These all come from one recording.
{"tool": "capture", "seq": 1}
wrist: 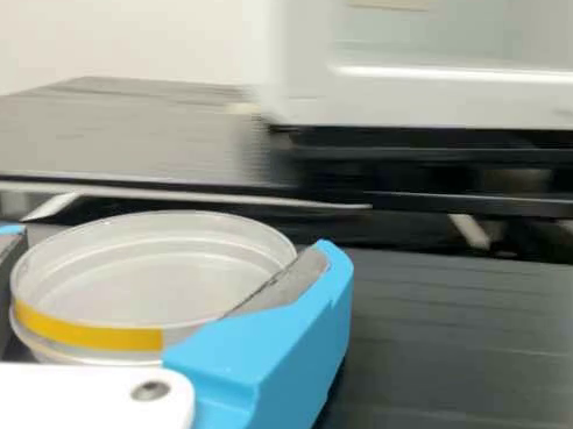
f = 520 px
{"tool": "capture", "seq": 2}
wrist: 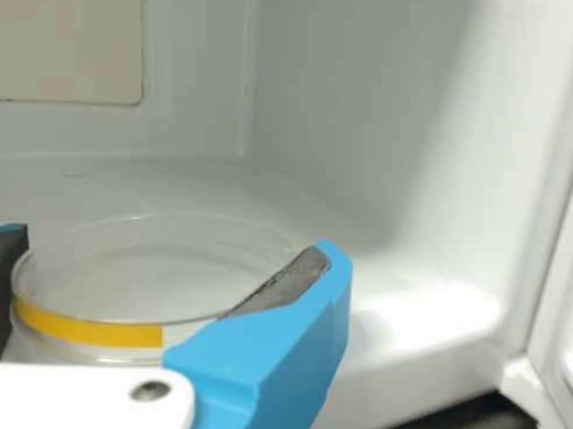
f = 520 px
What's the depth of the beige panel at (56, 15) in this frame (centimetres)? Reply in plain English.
Measured from the camera, the beige panel at (56, 15) is 33 centimetres away.

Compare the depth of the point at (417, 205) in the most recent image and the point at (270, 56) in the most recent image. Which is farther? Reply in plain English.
Comparing the point at (417, 205) in the most recent image with the point at (270, 56) in the most recent image, the object at greater depth is the point at (270, 56) in the most recent image.

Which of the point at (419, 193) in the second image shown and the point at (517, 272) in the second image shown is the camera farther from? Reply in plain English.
When the point at (419, 193) in the second image shown and the point at (517, 272) in the second image shown are compared by camera distance, the farther is the point at (419, 193) in the second image shown.

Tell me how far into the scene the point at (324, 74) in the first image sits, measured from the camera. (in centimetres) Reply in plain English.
The camera sees the point at (324, 74) in the first image at a depth of 32 centimetres.

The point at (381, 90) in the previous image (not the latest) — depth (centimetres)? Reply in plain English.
Relative to the camera, the point at (381, 90) in the previous image (not the latest) sits at a depth of 32 centimetres.

